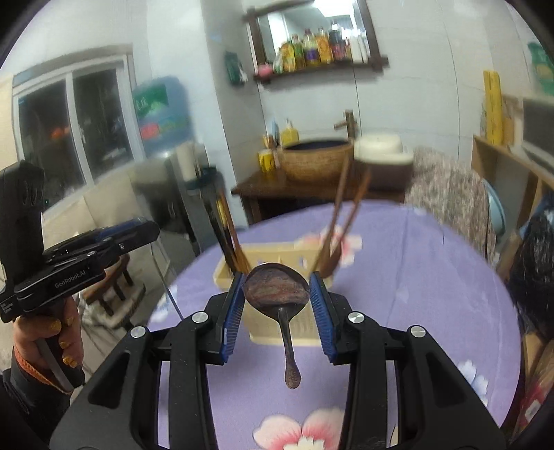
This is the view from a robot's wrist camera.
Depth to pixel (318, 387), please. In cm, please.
~23.1 cm
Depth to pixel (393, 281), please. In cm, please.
~36.4 cm
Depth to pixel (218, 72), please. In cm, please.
~82.9 cm
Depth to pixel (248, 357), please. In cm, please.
~29.3 cm
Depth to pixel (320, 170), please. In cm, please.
~83.9 cm
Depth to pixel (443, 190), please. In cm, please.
~58.1 cm
